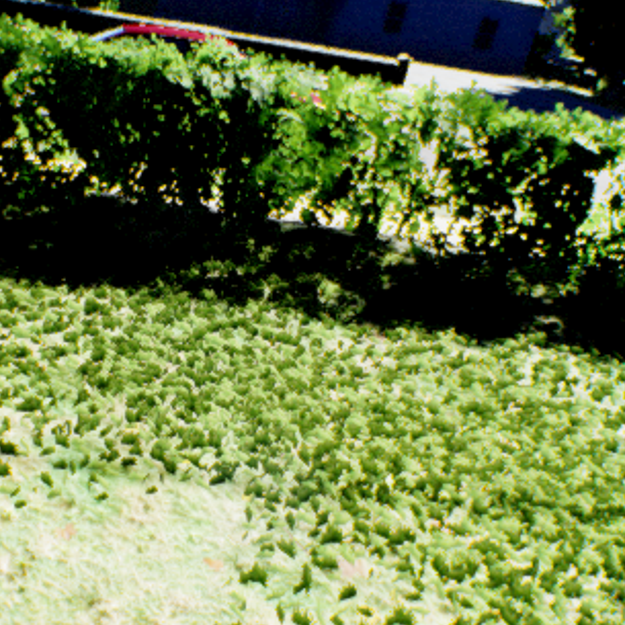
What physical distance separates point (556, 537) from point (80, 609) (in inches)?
107

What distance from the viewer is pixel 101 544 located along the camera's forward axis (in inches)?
122

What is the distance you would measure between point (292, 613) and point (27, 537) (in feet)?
4.37

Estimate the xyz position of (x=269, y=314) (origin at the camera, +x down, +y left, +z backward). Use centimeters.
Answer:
(3, 41, -583)

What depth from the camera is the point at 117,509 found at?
10.9 ft

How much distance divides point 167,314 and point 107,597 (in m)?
2.72

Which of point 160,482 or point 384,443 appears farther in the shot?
point 384,443

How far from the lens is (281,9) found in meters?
39.5

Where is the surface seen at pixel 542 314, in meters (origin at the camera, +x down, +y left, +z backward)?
(0.05, -2.30, -7.29)

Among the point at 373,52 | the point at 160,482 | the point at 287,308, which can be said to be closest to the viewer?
the point at 160,482

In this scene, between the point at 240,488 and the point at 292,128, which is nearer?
the point at 240,488

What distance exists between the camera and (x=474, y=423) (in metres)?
4.89

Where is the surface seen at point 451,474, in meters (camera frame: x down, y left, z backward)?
(1.03, -0.84, -4.28)

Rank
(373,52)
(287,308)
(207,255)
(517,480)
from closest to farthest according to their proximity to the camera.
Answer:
(517,480) < (287,308) < (207,255) < (373,52)

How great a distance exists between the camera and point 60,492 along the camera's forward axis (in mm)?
3290

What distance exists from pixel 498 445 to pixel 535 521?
27.5 inches

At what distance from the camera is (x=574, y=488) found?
4.58m

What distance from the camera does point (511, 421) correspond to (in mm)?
5018

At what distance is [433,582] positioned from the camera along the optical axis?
3475 millimetres

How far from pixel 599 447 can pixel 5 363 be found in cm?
420

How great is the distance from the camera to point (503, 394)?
17.6 feet

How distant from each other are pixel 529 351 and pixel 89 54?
4.83m

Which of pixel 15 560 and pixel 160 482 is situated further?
pixel 160 482
